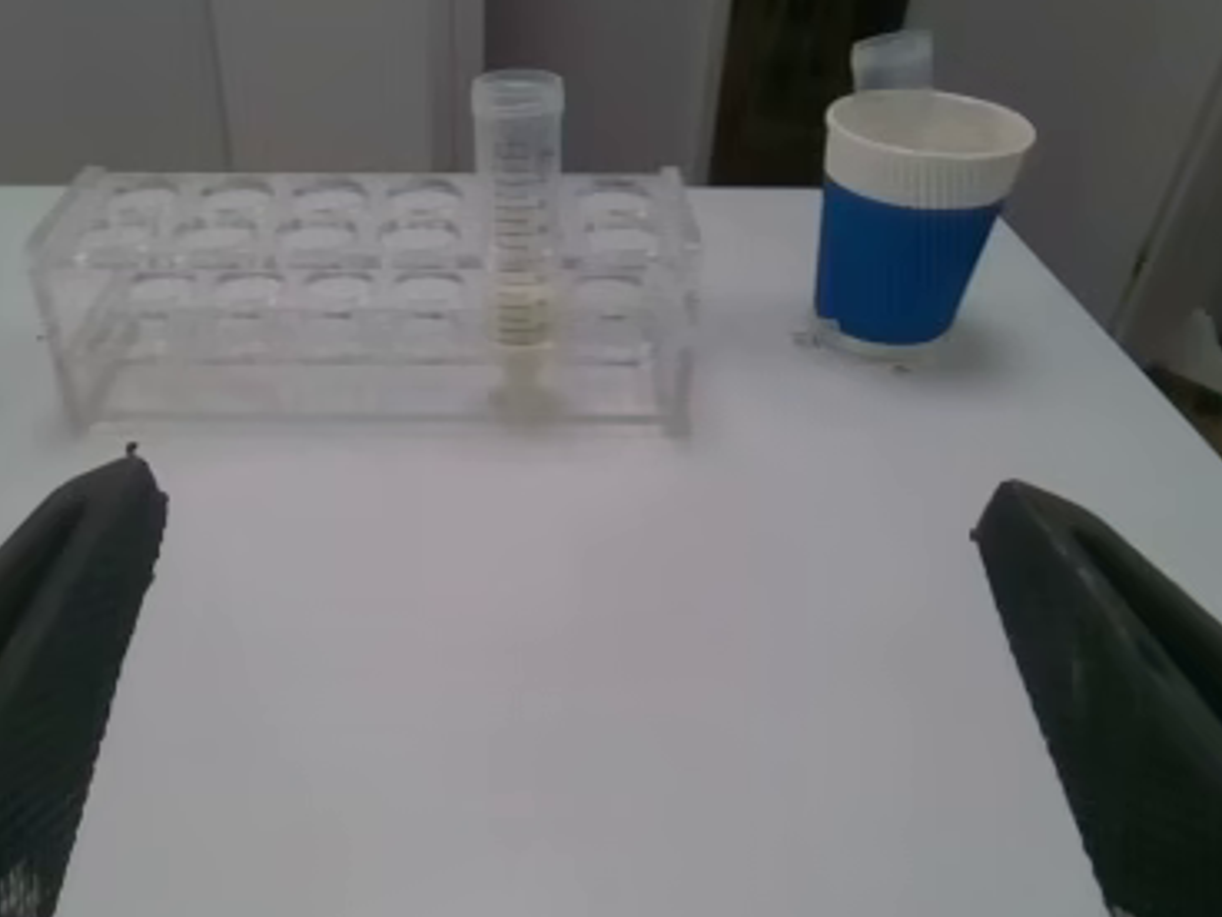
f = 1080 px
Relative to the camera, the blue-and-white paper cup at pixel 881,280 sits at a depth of 43.4cm.
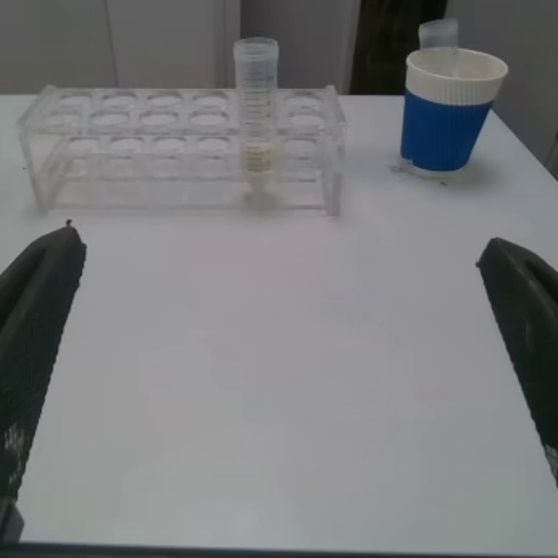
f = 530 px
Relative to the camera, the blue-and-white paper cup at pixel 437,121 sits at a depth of 42.2cm.
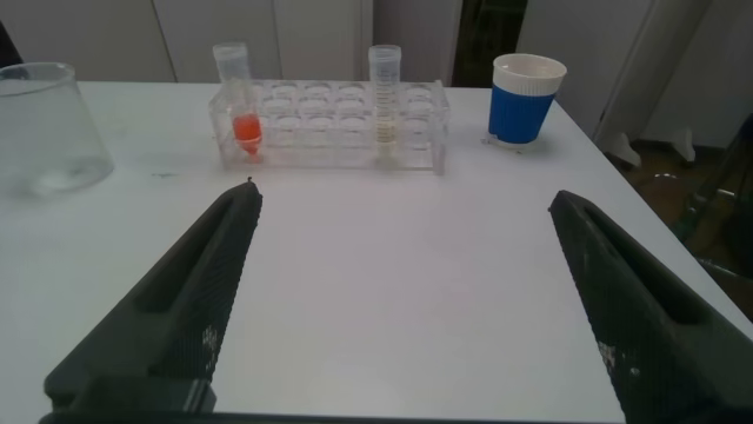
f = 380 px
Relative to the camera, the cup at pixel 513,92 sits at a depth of 41.3cm.
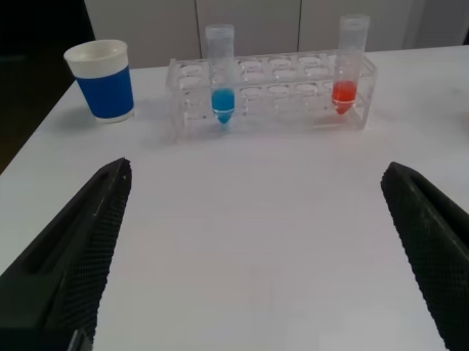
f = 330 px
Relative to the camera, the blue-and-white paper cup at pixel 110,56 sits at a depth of 39.7cm.
